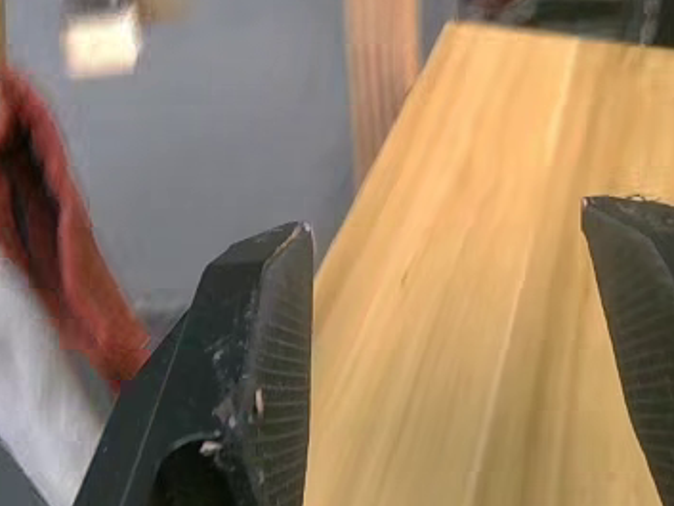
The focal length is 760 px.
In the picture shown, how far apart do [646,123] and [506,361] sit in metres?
0.203

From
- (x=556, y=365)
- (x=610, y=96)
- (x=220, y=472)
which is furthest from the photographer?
(x=610, y=96)

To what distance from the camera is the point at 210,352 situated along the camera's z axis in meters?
0.073

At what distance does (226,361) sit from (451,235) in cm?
31.9

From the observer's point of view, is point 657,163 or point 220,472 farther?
point 657,163

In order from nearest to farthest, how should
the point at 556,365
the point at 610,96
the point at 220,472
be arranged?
the point at 220,472
the point at 556,365
the point at 610,96

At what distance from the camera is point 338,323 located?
0.349 metres

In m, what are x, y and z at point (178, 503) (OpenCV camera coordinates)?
(-0.013, 0.021, 0.066)

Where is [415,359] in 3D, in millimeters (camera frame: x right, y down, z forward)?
(35, 46, 332)

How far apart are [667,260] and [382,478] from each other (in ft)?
0.783

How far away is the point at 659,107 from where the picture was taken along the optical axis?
1.471ft

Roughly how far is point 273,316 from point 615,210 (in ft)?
0.158

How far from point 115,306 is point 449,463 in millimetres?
186

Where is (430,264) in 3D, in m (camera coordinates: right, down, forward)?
(0.047, 0.005, 0.369)

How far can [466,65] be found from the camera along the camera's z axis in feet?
1.634

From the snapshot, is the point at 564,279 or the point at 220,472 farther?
the point at 564,279

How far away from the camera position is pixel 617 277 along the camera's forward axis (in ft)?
0.305

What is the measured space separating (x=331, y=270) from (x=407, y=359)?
0.064 meters

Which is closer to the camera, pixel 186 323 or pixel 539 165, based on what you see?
pixel 186 323

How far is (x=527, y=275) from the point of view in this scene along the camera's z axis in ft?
1.181

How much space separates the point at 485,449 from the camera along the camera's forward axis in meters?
0.301

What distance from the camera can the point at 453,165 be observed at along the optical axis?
423 mm

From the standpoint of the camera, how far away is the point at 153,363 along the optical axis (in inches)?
2.90
